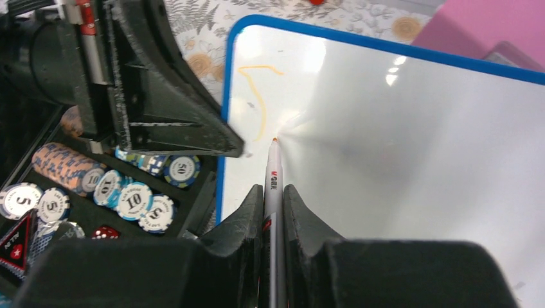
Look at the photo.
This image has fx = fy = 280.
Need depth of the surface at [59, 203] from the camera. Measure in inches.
12 in.
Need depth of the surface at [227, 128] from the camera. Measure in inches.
8 in.
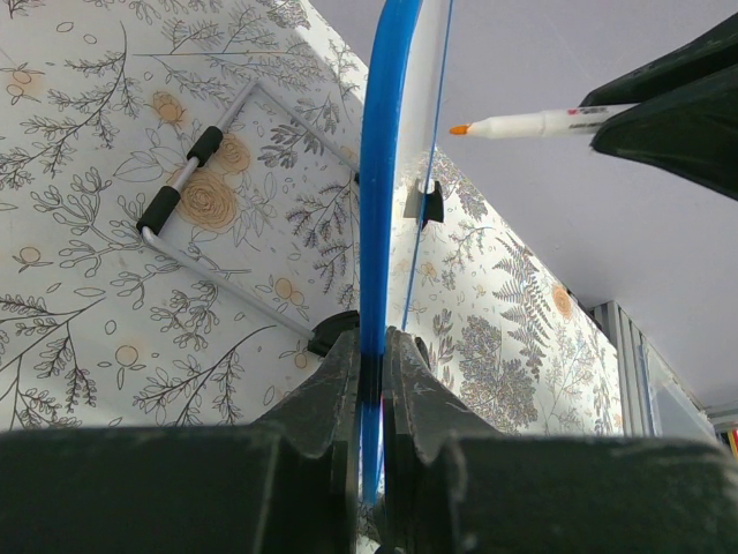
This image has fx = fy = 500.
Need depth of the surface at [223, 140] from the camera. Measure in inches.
11 in.
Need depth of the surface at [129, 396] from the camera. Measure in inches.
8 in.
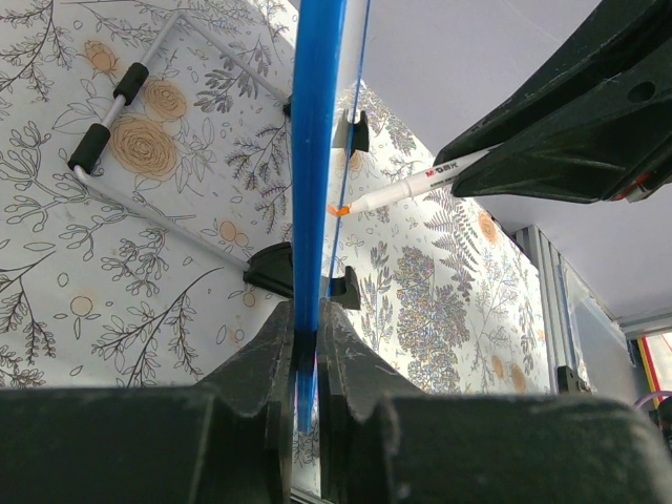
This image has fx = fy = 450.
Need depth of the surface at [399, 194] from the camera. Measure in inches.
8 in.
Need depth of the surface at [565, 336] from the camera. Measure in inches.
23 in.
